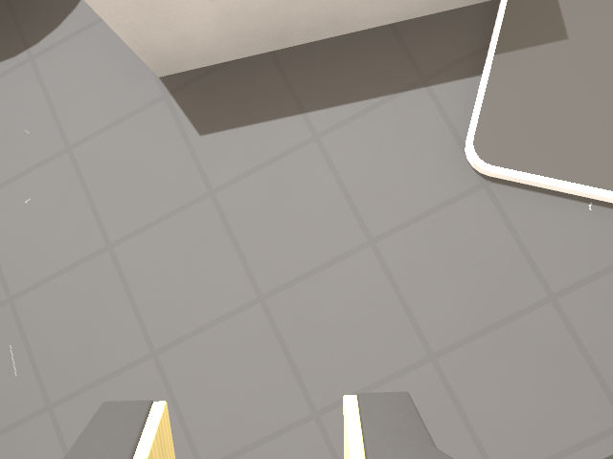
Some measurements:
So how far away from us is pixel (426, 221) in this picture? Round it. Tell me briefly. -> Approximately 21 cm.
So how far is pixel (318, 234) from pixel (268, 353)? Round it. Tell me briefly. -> Somewhere around 5 cm.
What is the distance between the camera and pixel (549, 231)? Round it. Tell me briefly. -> It's about 20 cm away.
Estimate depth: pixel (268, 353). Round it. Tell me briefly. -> Depth: 21 cm.
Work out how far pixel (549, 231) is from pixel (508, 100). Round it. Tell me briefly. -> Best guess: 5 cm.
